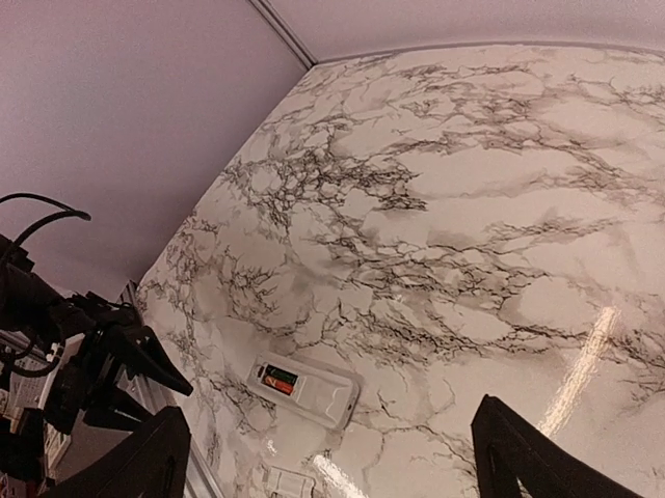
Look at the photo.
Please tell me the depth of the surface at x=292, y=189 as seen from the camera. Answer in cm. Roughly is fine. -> 55
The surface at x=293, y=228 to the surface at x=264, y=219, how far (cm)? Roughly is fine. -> 8
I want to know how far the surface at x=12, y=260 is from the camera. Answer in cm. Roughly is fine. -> 25
